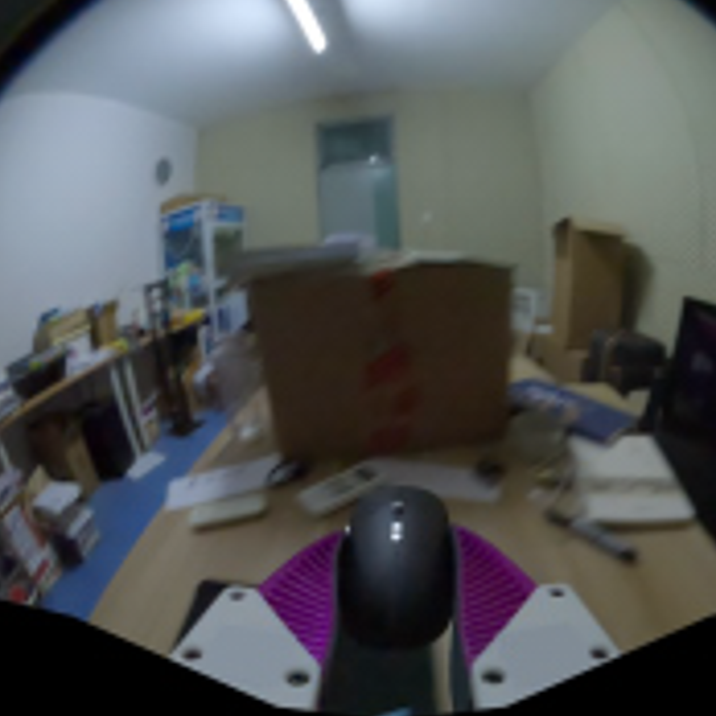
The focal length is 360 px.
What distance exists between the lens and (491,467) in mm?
494

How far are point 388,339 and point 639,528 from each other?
0.45 metres

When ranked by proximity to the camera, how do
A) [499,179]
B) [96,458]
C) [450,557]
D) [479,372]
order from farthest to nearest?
1. [499,179]
2. [96,458]
3. [479,372]
4. [450,557]

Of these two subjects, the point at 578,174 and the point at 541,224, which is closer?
the point at 578,174

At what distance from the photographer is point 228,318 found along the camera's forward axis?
3.32m

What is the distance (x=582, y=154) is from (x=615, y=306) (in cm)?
143.1

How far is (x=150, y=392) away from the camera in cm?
251.6

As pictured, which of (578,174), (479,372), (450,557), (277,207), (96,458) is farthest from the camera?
(277,207)

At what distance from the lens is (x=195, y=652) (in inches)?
2.32

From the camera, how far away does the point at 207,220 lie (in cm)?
299.0

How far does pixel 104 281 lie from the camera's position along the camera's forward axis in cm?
239.7

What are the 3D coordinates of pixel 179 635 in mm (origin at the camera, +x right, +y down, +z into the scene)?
(-194, 271, 244)

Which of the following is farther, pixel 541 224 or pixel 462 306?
pixel 541 224

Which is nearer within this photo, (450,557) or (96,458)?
(450,557)

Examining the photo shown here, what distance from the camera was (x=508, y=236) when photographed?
3.36 m

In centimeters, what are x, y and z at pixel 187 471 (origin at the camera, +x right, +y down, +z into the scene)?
(-101.9, 63.2, 187.0)

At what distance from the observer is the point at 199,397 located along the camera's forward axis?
9.148ft

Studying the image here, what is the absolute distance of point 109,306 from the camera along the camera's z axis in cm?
202.5

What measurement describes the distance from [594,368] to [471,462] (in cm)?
153.0

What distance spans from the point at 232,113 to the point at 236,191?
113.0cm

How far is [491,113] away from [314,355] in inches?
155.20

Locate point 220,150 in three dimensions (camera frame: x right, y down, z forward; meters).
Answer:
(-1.701, -2.528, 3.550)

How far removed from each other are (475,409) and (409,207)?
131.31 inches
